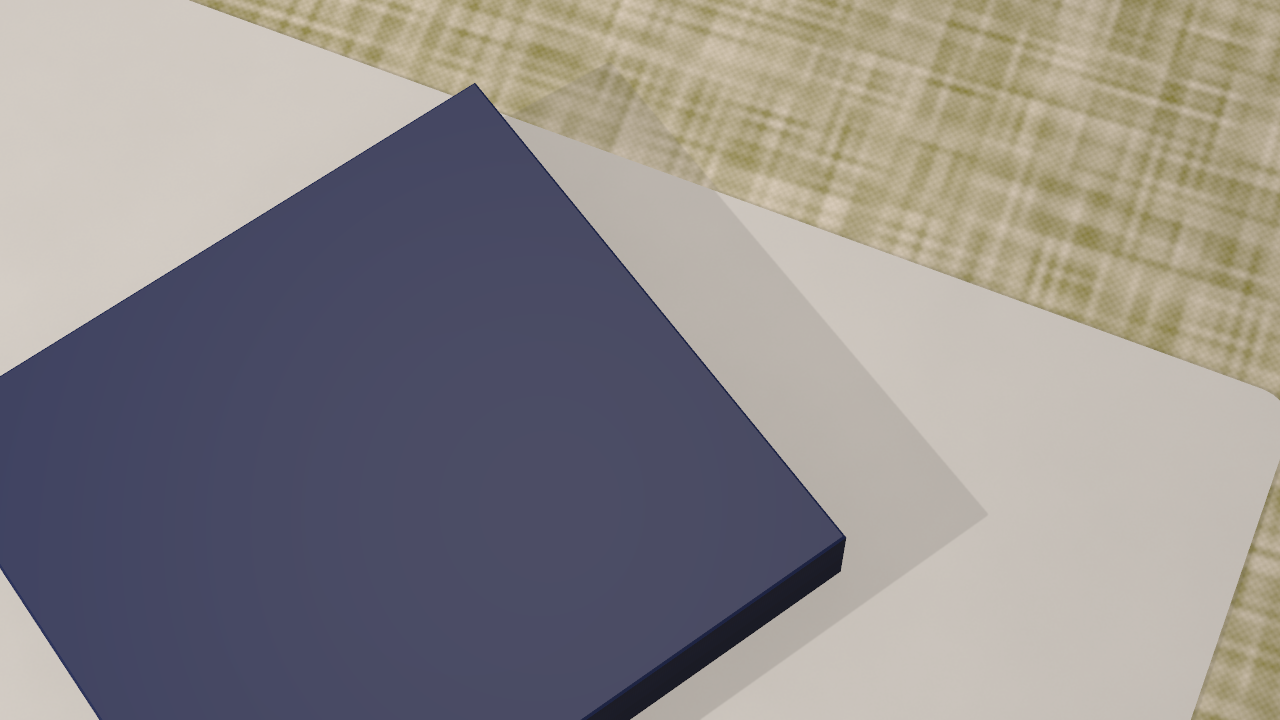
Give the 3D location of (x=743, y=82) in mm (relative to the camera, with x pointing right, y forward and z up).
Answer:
(36, 874, 97)

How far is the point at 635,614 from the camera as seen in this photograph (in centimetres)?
75.7

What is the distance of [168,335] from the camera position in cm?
79.9

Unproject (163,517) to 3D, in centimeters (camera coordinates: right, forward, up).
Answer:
(-14.7, 77.2, -4.9)

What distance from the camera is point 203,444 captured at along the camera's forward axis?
78.3 cm

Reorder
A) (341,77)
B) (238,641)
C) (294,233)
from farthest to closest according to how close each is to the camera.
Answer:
(341,77), (294,233), (238,641)

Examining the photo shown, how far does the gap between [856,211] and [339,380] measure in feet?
0.616

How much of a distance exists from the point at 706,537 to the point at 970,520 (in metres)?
0.092

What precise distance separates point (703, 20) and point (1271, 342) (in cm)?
22.6

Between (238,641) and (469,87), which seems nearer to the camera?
(238,641)

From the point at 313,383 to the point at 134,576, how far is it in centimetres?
8.2

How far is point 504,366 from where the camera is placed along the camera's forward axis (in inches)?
31.20

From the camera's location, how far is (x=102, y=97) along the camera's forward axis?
87.3cm

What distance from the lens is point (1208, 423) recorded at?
81.5cm

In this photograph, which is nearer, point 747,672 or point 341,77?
point 747,672

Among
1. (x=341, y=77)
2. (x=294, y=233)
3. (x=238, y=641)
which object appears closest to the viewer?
(x=238, y=641)

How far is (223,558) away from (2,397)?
92mm

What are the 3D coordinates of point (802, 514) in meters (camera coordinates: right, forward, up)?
(0.050, 0.770, -0.048)

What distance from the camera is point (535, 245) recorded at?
0.811 meters

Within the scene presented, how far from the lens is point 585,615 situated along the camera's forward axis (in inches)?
29.80

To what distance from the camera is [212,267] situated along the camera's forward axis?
80.9cm

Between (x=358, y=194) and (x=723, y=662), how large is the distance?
7.62 inches
